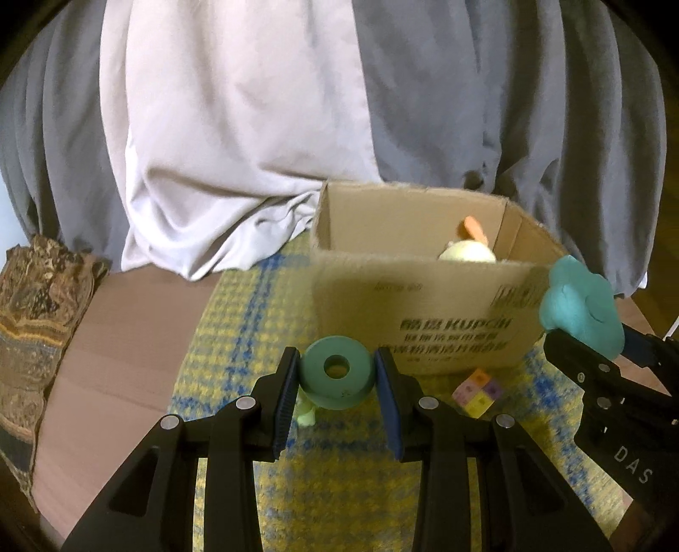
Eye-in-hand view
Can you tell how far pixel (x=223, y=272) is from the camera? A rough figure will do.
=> About 0.40 metres.
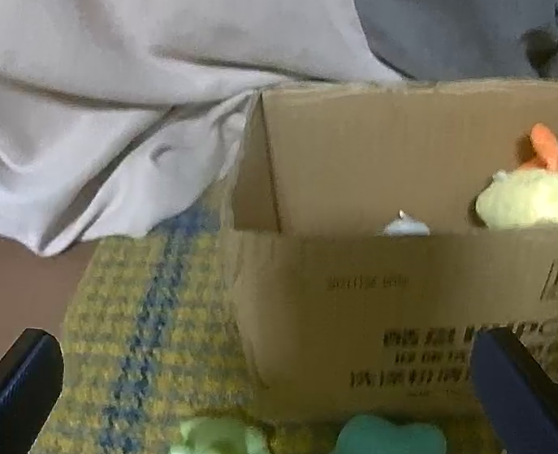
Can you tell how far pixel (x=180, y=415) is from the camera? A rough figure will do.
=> About 0.30 metres.
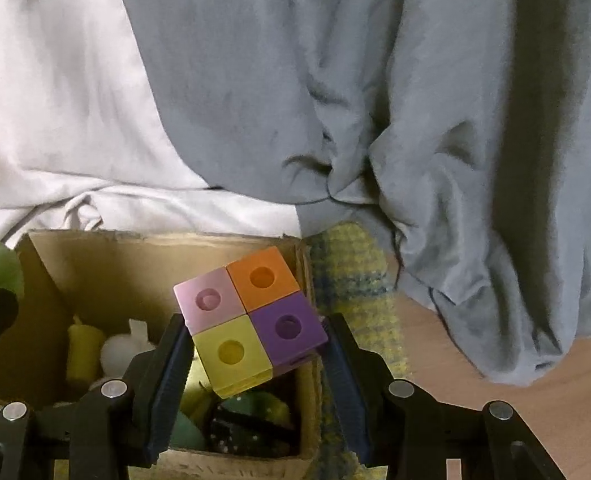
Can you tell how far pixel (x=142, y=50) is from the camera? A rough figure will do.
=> About 0.31 metres.
